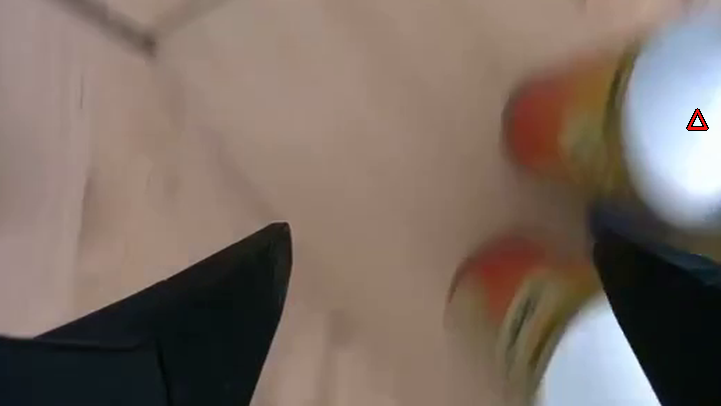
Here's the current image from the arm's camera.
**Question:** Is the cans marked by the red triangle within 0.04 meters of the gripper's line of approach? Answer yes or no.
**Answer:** No.

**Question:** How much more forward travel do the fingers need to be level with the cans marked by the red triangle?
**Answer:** 0.043 meters.

